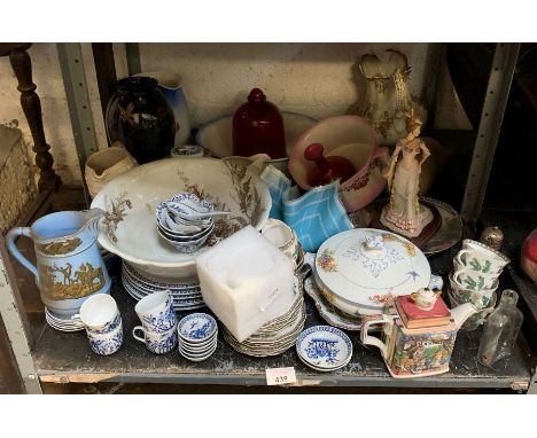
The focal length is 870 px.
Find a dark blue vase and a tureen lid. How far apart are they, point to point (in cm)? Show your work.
Dark blue vase: at (141, 119), depth ≈ 212.0 cm
Tureen lid: at (371, 266), depth ≈ 182.2 cm
Offset across the image ≈ 62.8 cm
Depth offset = 212.0 - 182.2 = 29.8 cm
Straight-line distance = √(offset across the image² + depth offset²) = √(62.8² + 29.8²) = 69.5 cm
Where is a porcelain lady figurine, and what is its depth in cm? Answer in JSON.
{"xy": [406, 184], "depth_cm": 196.0}
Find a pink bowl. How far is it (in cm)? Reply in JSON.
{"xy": [347, 147], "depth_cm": 217.1}
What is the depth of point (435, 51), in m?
2.33
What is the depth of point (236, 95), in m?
2.43
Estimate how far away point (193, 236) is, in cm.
187.0
